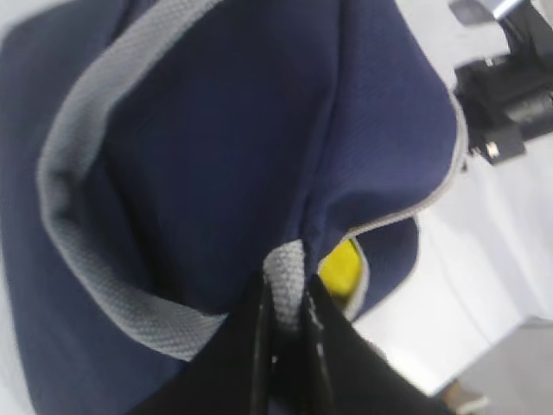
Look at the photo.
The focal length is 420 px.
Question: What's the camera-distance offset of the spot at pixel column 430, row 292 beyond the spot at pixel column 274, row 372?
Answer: Something like 16.6 in.

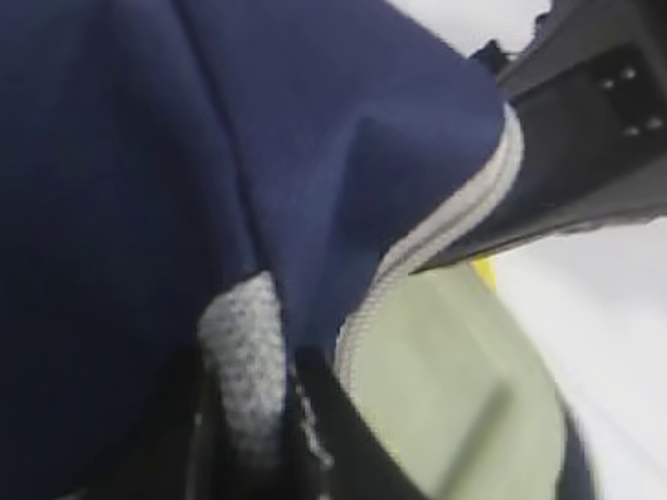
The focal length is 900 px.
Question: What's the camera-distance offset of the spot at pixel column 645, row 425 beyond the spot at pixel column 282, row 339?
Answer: Something like 17.8 in.

